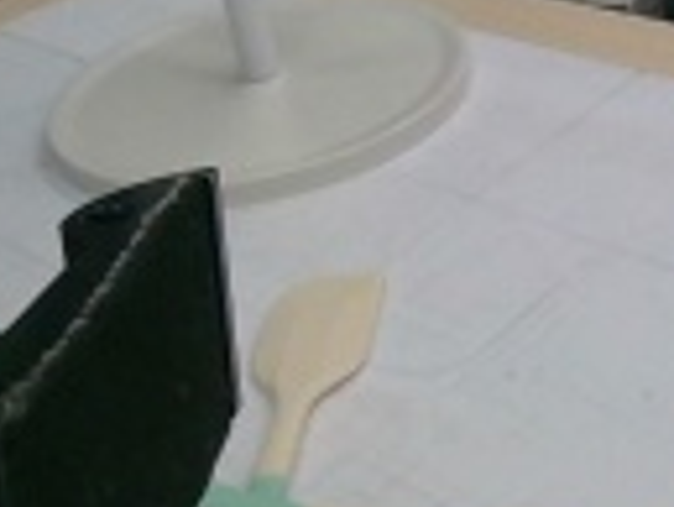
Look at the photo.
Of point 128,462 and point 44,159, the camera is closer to point 128,462.
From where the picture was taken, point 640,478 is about 324 millimeters away.
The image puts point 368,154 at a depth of 498 millimeters.
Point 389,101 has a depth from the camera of 527 millimeters.
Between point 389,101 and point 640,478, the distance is 252 millimeters.
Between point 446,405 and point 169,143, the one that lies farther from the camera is point 169,143.
